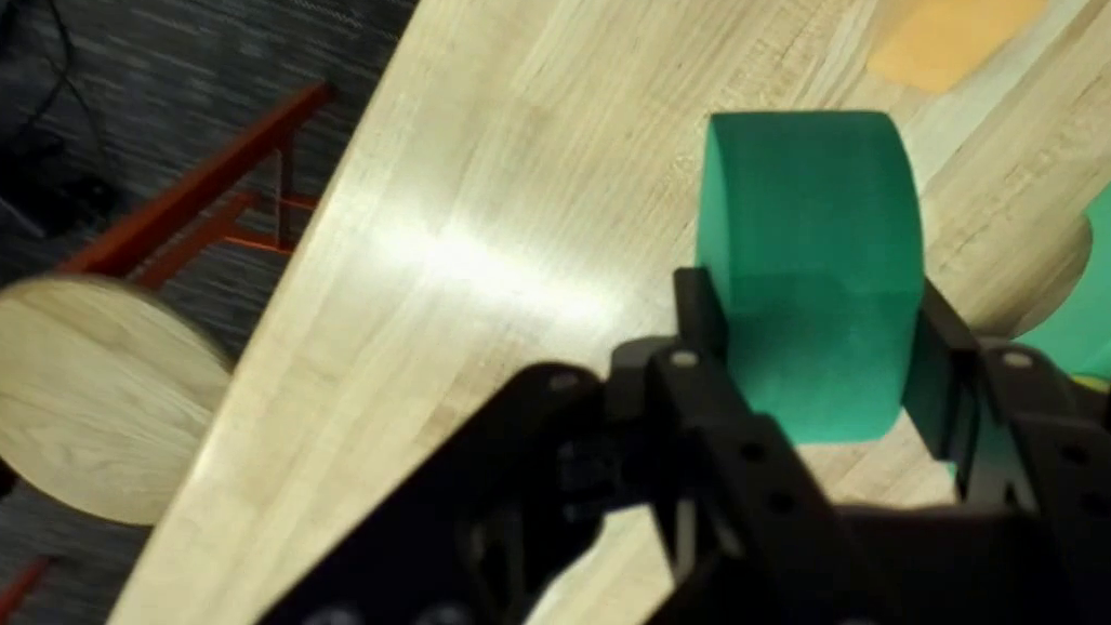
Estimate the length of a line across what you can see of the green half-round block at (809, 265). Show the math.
Physical size ~ 6.6 cm
Opposite edges: (809, 111), (809, 443)
Size in the image = 443 - 111 = 332 px
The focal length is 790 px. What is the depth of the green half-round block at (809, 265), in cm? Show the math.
Distance from the camera = focal length * physical size / size in the image = 790 * 6.6 / 332 = 15.7 cm
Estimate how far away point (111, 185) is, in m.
1.478
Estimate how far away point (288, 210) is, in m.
1.404
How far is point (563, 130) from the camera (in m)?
0.372
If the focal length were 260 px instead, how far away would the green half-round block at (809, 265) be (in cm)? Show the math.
Distance from the camera = focal length * physical size / size in the image = 260 * 6.6 / 332 = 5.2 cm
